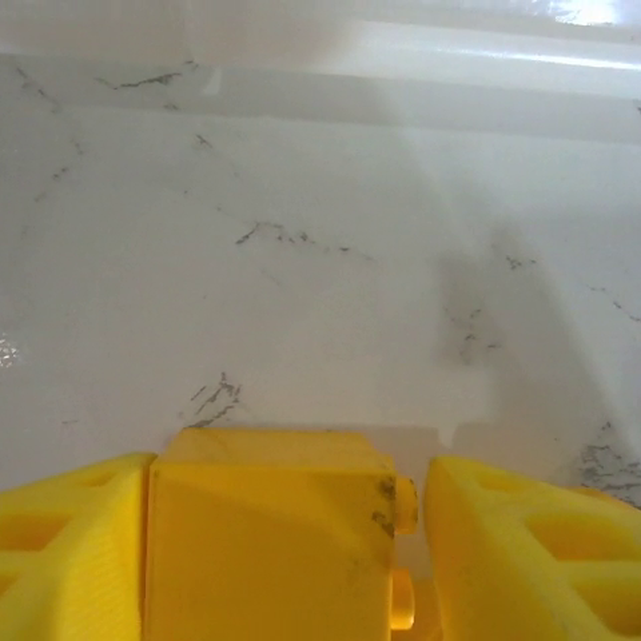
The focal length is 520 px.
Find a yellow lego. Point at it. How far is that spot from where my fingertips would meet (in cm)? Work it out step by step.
Where the fingertips would meet: at (294, 481), depth: about 9.5 cm
Yellow lego: at (265, 534), depth: about 8.3 cm
Ahead = object depth - fingertip depth = 8.3 - 9.5 = -1.2 cm
Right of the fingertips: about -0.5 cm
Down from the fingertips: about 0.5 cm
Total distance = sqrt(ahead^2 + right^2 + down^2) = sqrt((-1.2)^2 + (-0.5)^2 + 0.5^2) = 1.4 cm
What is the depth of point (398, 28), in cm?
11.5
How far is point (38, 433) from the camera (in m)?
0.110
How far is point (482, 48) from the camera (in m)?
0.116
